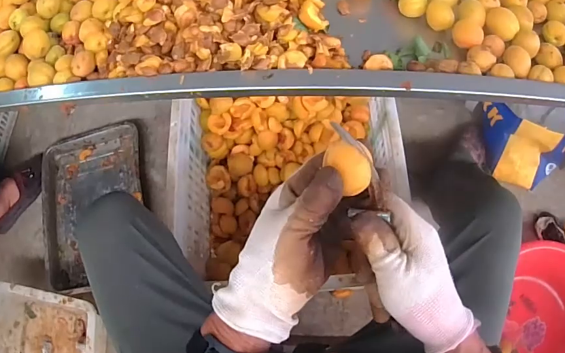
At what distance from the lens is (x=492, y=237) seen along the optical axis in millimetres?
410

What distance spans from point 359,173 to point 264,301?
11.3 centimetres

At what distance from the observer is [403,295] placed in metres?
0.265

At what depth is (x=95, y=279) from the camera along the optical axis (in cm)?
44.2

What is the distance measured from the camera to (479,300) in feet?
1.304

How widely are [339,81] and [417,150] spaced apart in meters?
0.585

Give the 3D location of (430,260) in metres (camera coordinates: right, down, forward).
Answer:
(0.105, 0.060, 0.270)

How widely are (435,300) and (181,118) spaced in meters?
0.516

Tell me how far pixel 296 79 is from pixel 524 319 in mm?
776

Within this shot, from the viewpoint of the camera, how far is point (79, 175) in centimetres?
94.7

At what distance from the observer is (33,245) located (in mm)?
881

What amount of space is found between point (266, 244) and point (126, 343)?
26.3 centimetres

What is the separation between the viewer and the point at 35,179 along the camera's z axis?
90.6 cm

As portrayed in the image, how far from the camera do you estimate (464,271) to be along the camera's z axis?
40.5cm

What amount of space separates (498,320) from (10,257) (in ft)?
3.568

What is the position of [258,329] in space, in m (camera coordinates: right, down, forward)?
(-0.018, 0.113, 0.282)

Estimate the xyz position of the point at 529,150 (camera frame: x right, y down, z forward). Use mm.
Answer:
(551, -57, 775)

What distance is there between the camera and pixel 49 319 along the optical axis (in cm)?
82.5
